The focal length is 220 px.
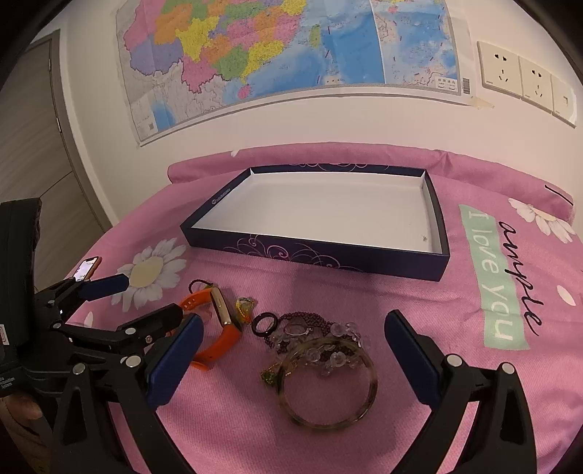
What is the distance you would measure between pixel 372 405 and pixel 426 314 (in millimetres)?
81

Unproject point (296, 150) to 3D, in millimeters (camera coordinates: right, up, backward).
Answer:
(6, 199, -404)

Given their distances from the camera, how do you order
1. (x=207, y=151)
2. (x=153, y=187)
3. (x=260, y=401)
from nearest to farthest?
(x=260, y=401) < (x=207, y=151) < (x=153, y=187)

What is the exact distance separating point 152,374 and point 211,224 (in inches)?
10.09

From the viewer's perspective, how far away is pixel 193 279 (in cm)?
22.6

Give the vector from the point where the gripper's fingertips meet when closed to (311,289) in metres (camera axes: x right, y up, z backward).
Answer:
(0.015, 0.004, -0.061)

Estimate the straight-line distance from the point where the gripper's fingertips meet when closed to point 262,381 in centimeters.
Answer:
5.7

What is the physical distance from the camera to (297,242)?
19.6cm

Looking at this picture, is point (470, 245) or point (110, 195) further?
point (110, 195)

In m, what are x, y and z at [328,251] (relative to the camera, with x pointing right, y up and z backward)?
(0.030, 0.000, -0.190)

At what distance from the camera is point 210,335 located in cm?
16.9

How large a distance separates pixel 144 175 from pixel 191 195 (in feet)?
1.652

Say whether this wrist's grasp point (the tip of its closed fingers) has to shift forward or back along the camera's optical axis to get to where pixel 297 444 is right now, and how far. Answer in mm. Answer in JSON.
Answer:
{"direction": "back", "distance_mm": 32}

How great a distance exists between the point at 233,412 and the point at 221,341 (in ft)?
0.172

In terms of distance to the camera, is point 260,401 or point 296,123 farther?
point 296,123

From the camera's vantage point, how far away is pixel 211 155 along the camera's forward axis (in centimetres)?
50.1

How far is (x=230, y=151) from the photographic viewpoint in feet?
1.564

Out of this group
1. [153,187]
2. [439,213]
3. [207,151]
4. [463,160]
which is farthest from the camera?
[153,187]

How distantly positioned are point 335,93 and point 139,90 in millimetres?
617

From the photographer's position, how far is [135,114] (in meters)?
0.506

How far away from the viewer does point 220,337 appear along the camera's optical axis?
147mm

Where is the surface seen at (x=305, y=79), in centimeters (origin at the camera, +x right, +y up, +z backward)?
(2.3, 31.1, -31.5)

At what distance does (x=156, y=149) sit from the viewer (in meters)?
0.578

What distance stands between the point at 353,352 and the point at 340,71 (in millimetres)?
405

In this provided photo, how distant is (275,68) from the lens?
1.034 feet

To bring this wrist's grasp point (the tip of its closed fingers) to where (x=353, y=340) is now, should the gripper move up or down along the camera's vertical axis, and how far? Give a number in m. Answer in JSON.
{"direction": "down", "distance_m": 0.022}

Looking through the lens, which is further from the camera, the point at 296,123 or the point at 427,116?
the point at 296,123
